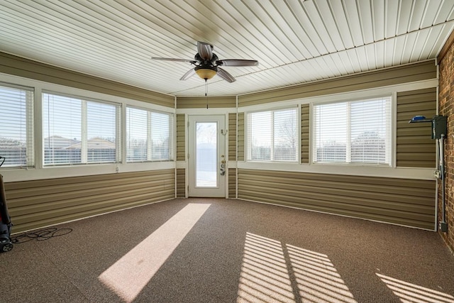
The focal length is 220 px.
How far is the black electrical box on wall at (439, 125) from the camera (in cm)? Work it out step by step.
Edge pixels: (439, 115), (439, 139)
Real span ~ 32.0 cm
Span in the image = 139 - 115 = 24 px
Distance from the camera = focal length * real span / span in the image = 220 * 32.0 / 24 = 293.3 cm
